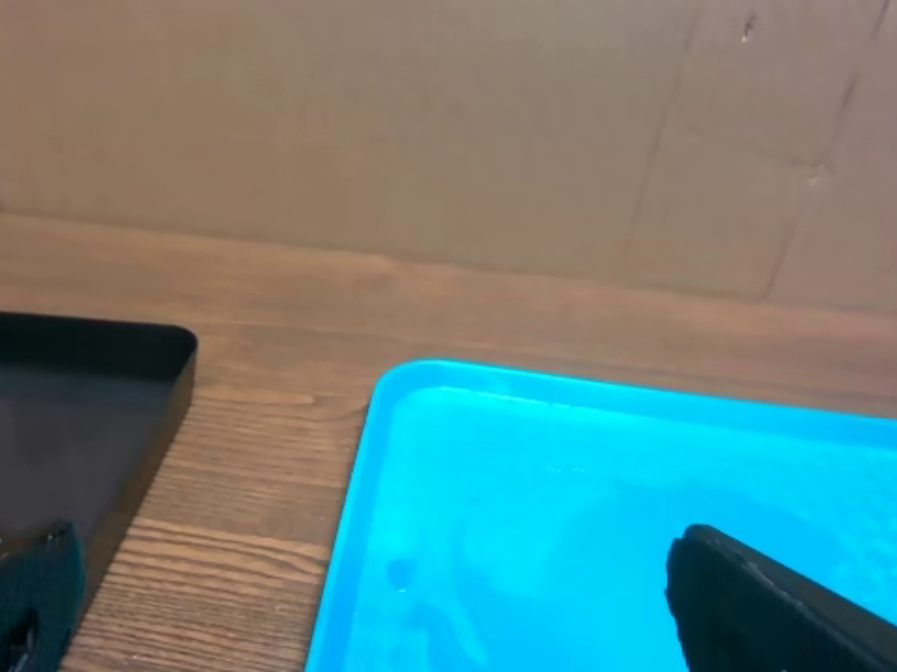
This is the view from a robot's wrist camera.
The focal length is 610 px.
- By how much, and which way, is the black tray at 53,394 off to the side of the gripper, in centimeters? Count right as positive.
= -20.3
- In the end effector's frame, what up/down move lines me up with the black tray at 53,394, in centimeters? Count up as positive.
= -12.7
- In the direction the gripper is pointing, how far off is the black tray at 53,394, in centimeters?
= 25.3
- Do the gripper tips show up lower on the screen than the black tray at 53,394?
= yes
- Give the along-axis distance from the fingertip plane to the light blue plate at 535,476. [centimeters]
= 21.1
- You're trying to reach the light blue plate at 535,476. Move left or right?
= right
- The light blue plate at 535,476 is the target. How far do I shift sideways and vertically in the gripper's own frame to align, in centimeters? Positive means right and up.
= 9.2, -15.6
